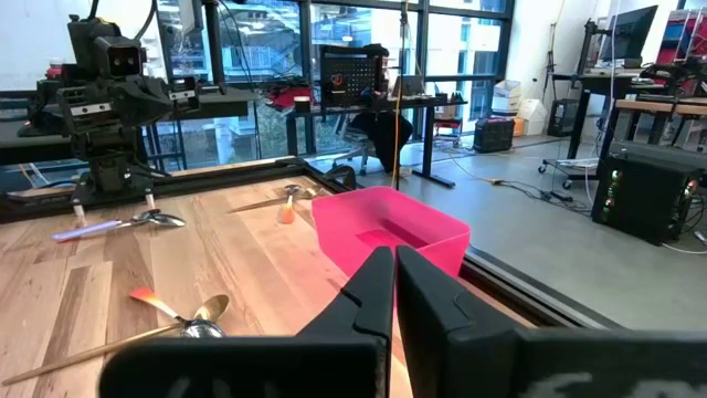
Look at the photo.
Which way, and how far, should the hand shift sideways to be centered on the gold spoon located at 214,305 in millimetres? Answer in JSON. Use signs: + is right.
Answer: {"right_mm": -160}
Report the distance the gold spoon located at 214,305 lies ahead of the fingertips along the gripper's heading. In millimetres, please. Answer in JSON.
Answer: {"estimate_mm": 206}
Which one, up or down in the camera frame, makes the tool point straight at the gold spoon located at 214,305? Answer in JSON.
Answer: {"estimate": "down"}
